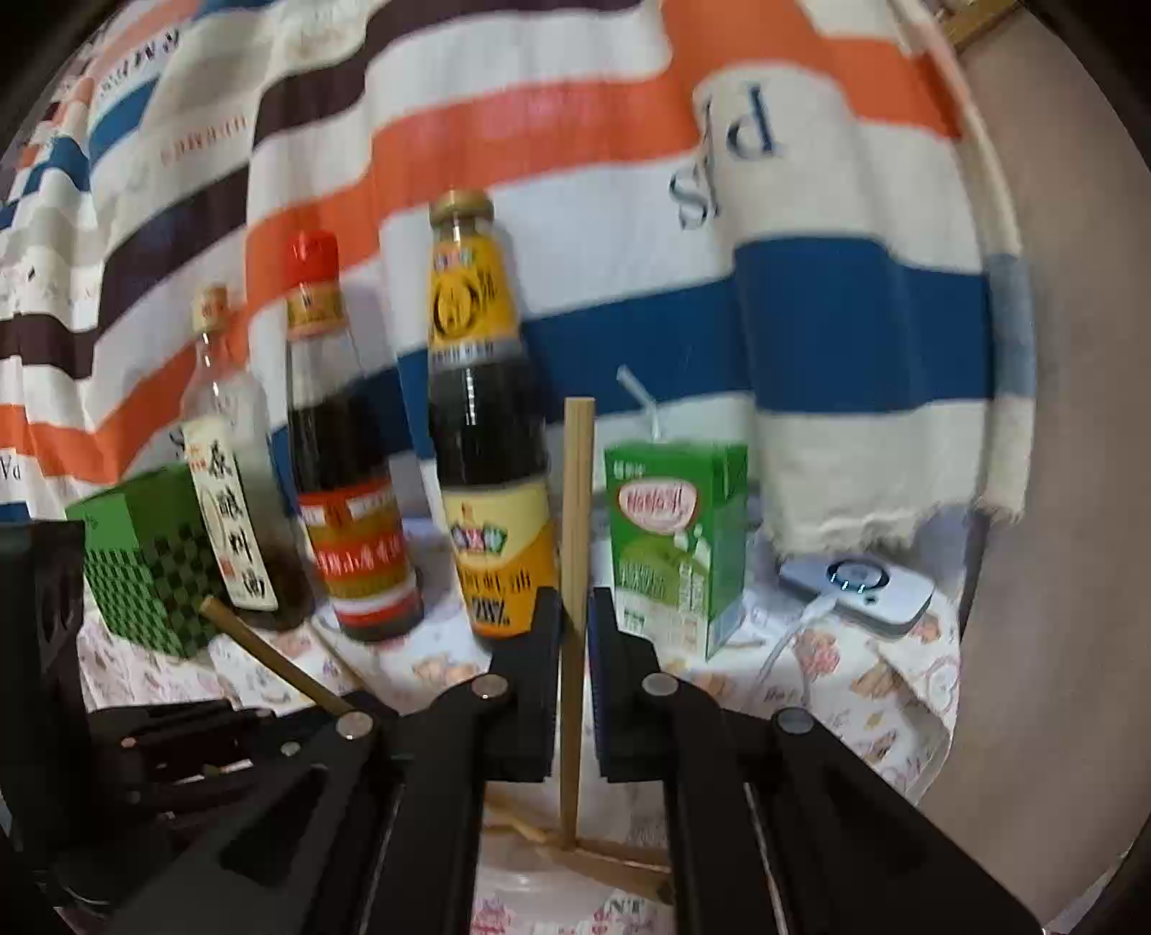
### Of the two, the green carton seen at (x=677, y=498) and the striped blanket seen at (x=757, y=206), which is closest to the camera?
striped blanket

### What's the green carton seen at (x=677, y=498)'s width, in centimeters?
7.2

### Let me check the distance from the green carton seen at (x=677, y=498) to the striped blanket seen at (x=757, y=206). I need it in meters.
0.132

